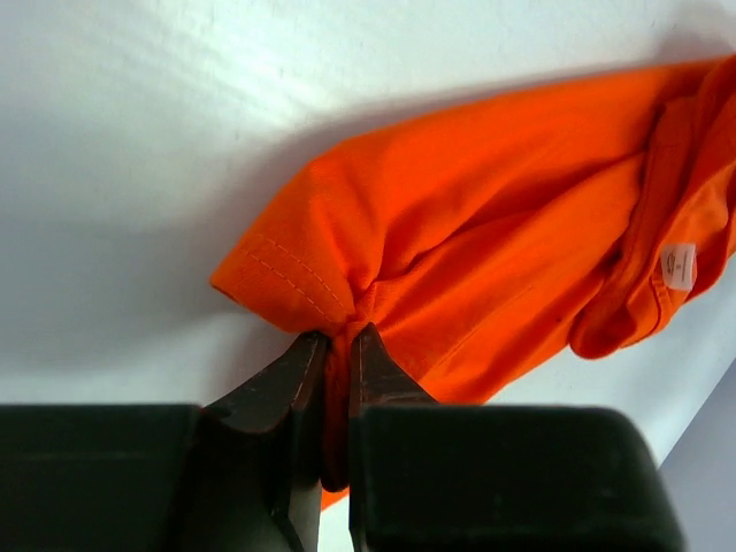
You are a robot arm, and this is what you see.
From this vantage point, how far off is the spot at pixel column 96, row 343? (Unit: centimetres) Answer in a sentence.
The camera is 13.0 cm from the spot at pixel column 96, row 343.
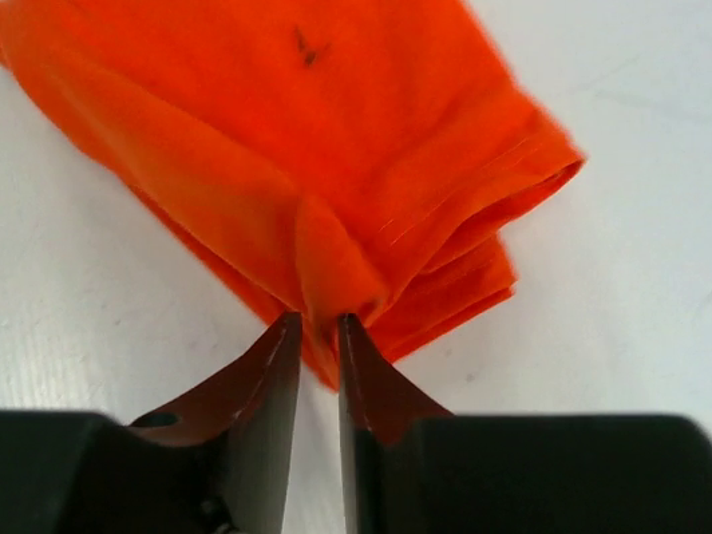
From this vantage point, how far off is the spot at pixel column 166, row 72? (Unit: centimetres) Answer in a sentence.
The camera is 18.7 cm from the spot at pixel column 166, row 72.
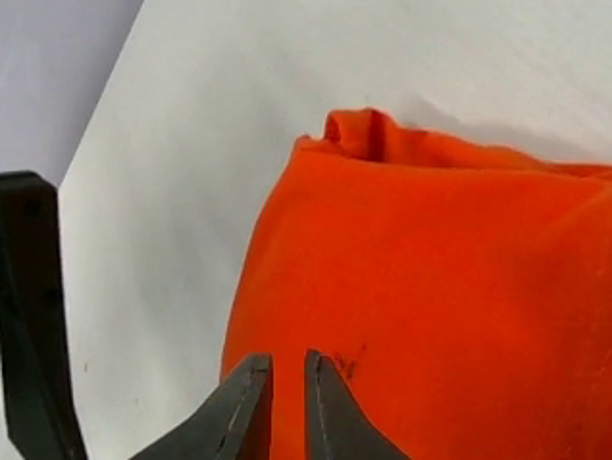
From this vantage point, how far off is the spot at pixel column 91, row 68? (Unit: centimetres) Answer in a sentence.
The camera is 71.2 cm from the spot at pixel column 91, row 68.
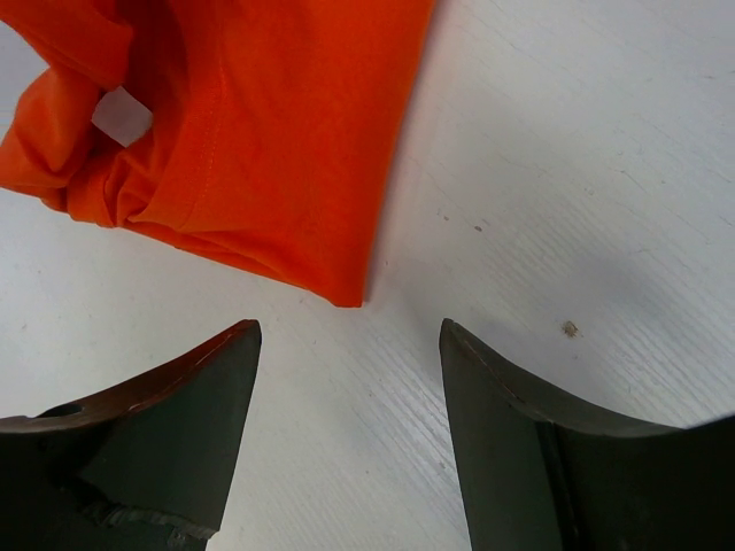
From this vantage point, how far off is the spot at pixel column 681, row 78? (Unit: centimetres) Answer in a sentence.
The camera is 16.5 cm from the spot at pixel column 681, row 78.
